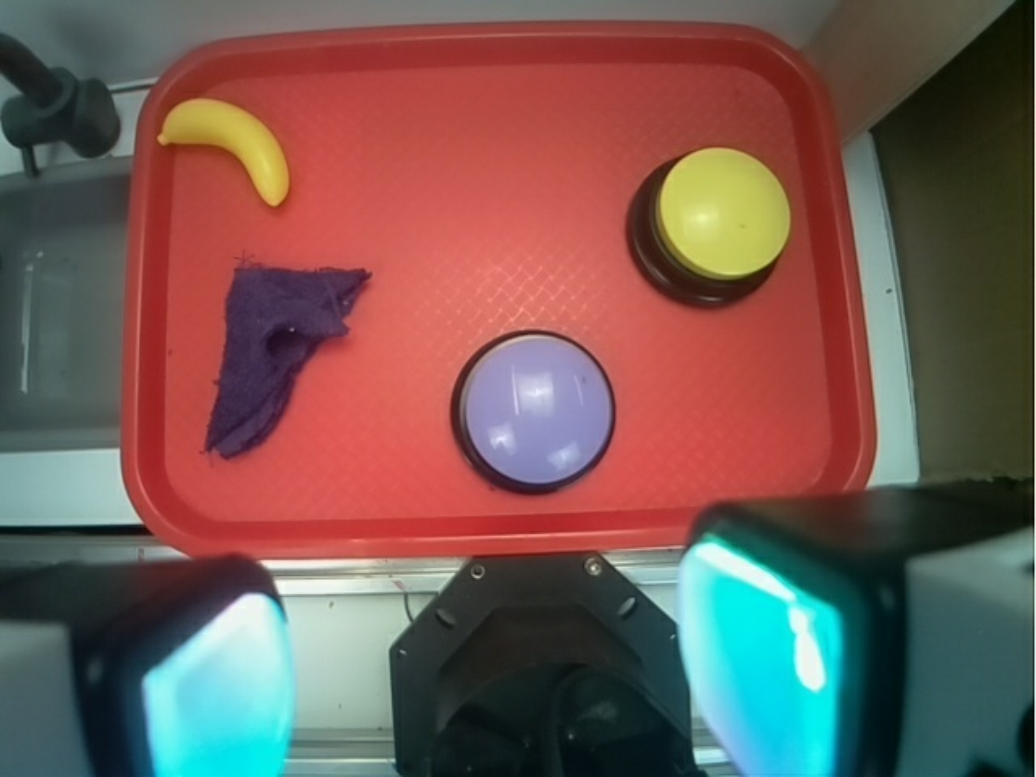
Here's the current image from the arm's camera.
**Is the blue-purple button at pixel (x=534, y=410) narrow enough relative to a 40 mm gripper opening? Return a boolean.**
False

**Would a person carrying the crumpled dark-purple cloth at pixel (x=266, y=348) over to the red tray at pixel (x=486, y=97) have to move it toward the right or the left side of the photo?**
Right.

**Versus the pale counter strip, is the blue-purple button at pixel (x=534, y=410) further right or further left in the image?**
Right.

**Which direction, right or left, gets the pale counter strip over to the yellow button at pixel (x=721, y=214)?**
Right.

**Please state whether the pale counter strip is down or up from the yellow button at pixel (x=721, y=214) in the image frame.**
Down.

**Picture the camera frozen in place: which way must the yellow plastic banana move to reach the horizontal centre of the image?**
Right.

